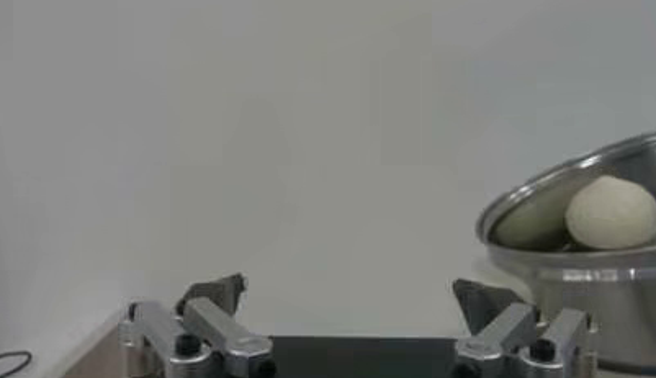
[request] What is the distance between the camera and pixel (56,259)? I need it in centimeters. Tell me briefly.
[reply] Close to 79.3 cm.
[request] What depth does the camera see pixel (489,108) at? I need it in centimeters. Tell me briefly.
[reply] Maybe 71.7 cm.
[request] Is pixel (249,105) nearer than 150 cm to the camera or not? Return a boolean.
[reply] True
[request] Report the depth value at pixel (622,85). I need it in centimeters. Answer in a sentence.
[reply] Pixel (622,85) sits about 69.7 cm away.
[request] Please report the distance between the lens and pixel (10,82). I need it in centimeters. Tell me briefly.
[reply] Roughly 76.8 cm.
[request] What's the 3D distance pixel (56,259) to pixel (444,154)? I need it in centimeters. Tell me briefly.
[reply] approx 57.8 cm
[request] So how far away from us is pixel (444,154) in this picture? I need it in centimeters. Tell me briefly.
[reply] About 72.9 cm.
